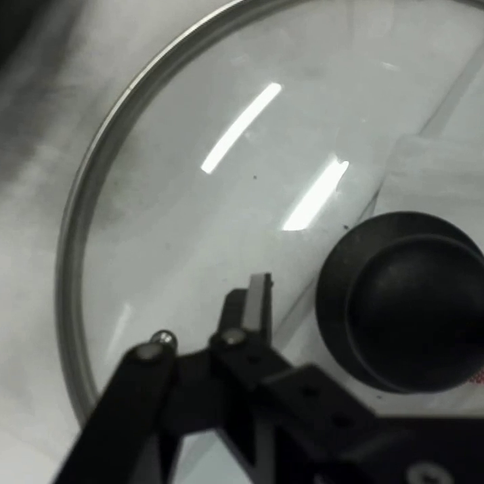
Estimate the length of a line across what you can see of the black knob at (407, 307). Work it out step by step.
Real size ≈ 5.9 cm
Edges: (407, 212), (407, 392)
Size in pixels = 392 - 212 = 180 px
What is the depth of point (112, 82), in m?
0.20
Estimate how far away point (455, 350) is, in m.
0.15
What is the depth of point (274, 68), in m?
0.20
